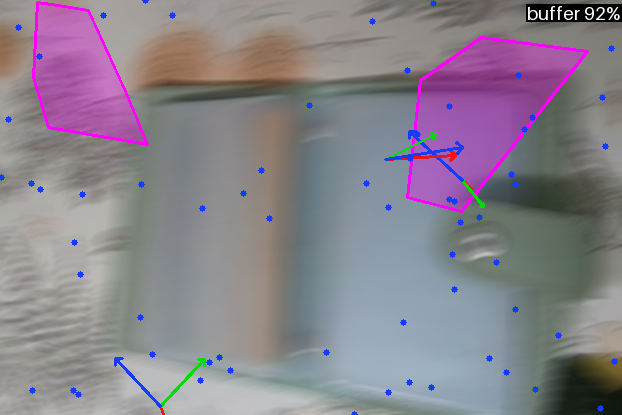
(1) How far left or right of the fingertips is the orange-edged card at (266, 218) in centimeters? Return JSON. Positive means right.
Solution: {"right_cm": 1.3}
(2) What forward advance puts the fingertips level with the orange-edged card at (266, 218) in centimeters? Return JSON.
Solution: {"answer_cm": 12.9}
